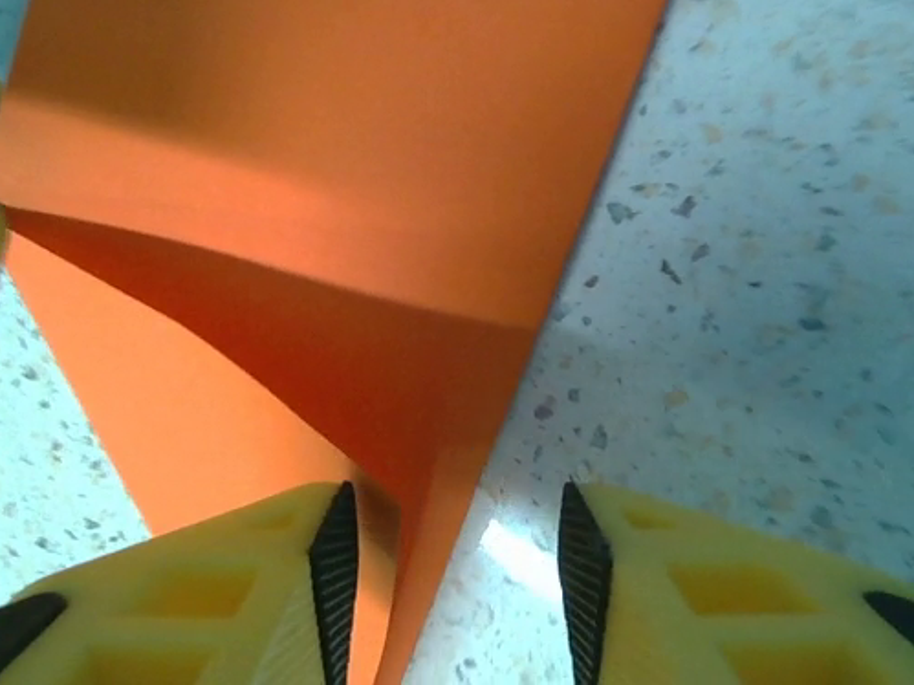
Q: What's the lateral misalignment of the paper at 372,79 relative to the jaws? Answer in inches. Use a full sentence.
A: Lining my fingers up with the paper at 372,79 takes a sideways move of 0.6 in left.
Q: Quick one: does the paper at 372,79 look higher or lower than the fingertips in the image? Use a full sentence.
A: In the image, the paper at 372,79 appears higher than the fingertips.
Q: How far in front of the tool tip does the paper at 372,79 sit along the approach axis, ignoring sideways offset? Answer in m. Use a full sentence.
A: Looking down the gripper's axis, the fingertips are behind the paper at 372,79 by 0.056 m.
